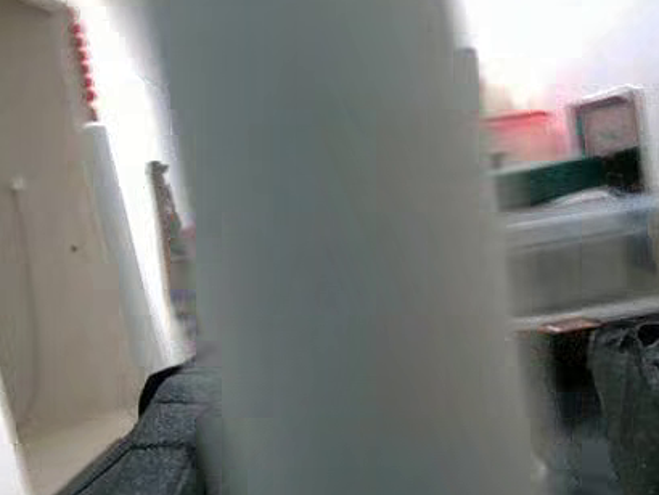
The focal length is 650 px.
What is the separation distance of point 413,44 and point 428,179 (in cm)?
1.3

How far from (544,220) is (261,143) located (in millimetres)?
850

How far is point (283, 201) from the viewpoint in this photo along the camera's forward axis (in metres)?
0.063

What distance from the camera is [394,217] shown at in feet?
0.202

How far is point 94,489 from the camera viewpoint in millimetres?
65

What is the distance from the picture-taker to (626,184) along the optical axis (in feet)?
3.052

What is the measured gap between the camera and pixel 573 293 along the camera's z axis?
86.8cm

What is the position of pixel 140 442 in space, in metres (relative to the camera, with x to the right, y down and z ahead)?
(-0.021, 0.022, 0.071)

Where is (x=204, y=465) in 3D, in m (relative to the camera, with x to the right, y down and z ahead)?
(-0.014, 0.024, 0.070)

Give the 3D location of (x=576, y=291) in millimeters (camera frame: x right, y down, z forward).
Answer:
(343, 63, 867)

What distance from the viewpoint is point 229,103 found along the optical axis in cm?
6.3

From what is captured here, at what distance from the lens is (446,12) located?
0.062 meters

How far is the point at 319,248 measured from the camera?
62 millimetres

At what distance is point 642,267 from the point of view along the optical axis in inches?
34.07

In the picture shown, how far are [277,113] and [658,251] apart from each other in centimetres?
92.6
